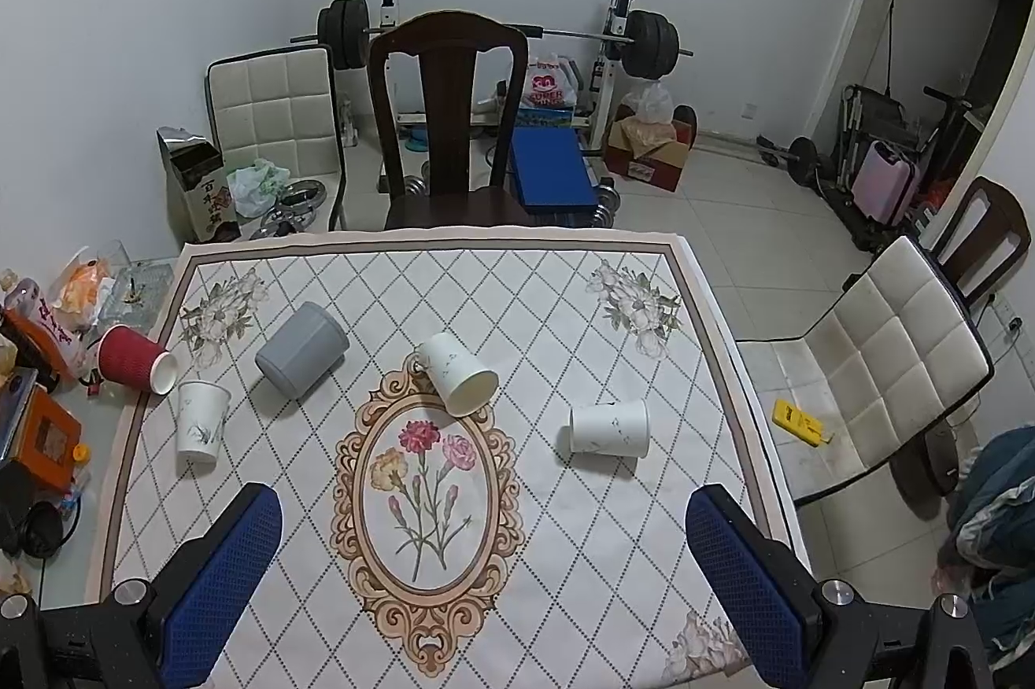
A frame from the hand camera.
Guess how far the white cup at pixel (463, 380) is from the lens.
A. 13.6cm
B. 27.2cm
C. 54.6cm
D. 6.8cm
C
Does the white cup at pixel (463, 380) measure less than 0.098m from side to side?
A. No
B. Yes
B
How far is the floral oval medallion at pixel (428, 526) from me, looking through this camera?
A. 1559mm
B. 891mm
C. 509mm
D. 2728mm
C
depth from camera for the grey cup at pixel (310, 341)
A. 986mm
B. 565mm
B
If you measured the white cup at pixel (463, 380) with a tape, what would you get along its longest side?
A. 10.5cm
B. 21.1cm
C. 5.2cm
A
